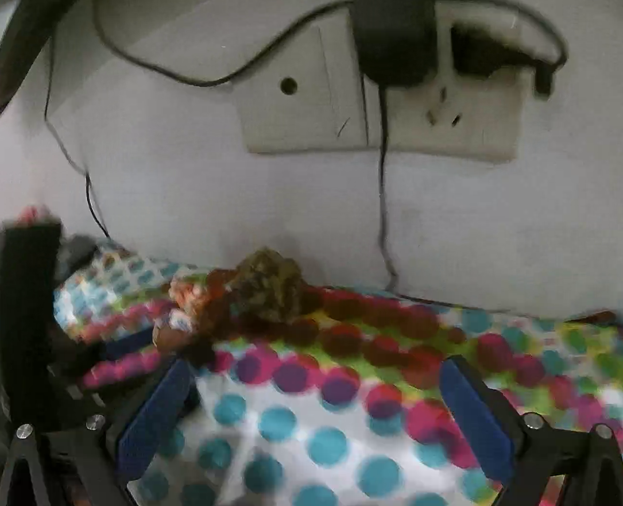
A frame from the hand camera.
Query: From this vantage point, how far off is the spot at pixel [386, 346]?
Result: 18.9 cm
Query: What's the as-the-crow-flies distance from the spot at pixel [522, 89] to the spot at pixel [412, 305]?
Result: 16.7 cm
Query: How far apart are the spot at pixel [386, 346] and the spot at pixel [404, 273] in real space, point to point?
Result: 5.6 cm
